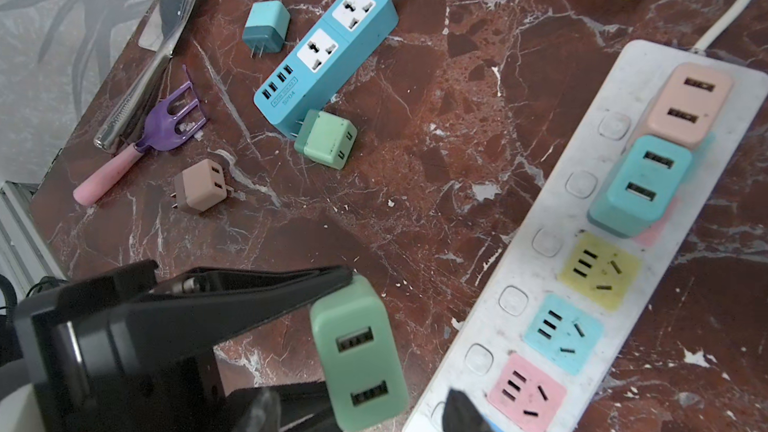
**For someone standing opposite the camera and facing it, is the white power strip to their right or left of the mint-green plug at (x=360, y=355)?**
Left

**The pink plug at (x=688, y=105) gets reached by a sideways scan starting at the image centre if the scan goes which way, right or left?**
Right

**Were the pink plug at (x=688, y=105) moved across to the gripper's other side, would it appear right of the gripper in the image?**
No

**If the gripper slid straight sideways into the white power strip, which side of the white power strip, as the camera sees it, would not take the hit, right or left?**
Right

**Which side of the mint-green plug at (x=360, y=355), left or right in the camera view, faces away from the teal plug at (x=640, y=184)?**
Left

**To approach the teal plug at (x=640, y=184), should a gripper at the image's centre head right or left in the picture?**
Right

